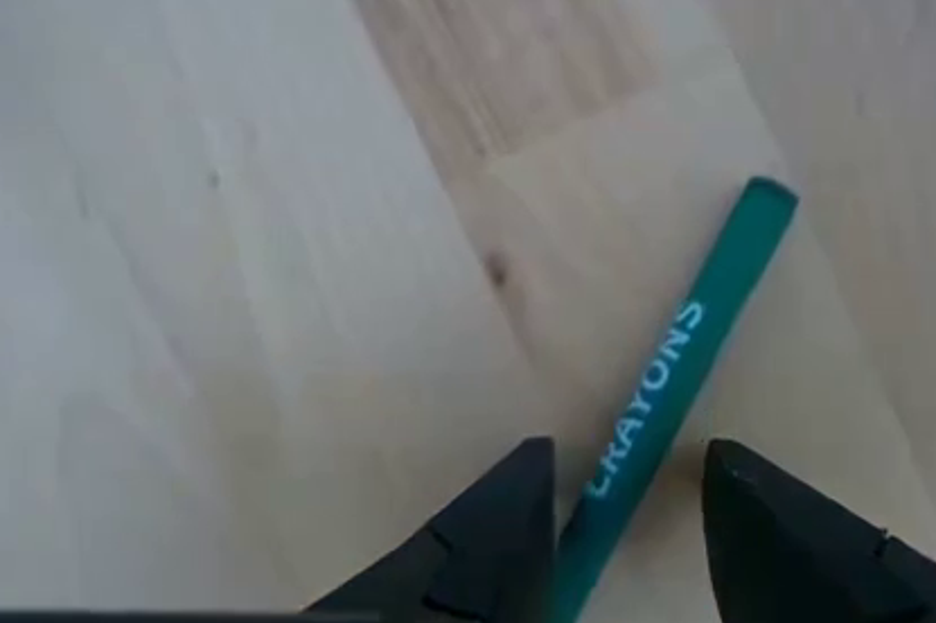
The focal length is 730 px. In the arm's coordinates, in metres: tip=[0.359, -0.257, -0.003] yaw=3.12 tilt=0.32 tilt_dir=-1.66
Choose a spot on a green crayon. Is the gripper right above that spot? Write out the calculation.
Green crayon: at (677, 378)
Where the gripper would land: (633, 478)
Gap right in the picture ≈ 0.006 m
Gap up in the picture ≈ 0.015 m
Picture right, in the arm's axes = (cos(yaw), sin(yaw)) = (cos(3.12), sin(3.12)) = (-1.000, 0.022)
Picture up, in the arm's axes = (-sin(yaw), cos(yaw)) = (-0.022, -1.000)
Move = gap right · picture right + gap up · picture up = 0.006 · (-1.000, 0.022) + 0.015 · (-0.022, -1.000) = (-0.006, -0.015) m
Target = tip + move = (0.359, -0.257) + (-0.006, -0.015) = (0.353, -0.272) m
Length of the move = √((-0.006)² + (-0.015)²) = 0.016 m
Lined up (within 0.02 m)? 0.016 < 0.02, so yes
